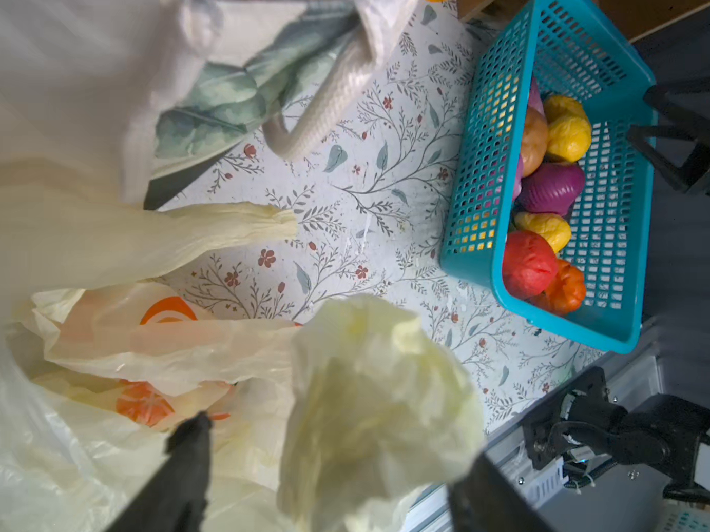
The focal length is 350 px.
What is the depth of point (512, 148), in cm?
32.8
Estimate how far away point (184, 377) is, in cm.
19.3
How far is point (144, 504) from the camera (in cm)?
6.7
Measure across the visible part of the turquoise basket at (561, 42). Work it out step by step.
Real size ≈ 34.8 cm
Edges: (533, 324), (594, 5)
Apparent size = √((594 − 533)² + (324 − 5)²) = 325 px
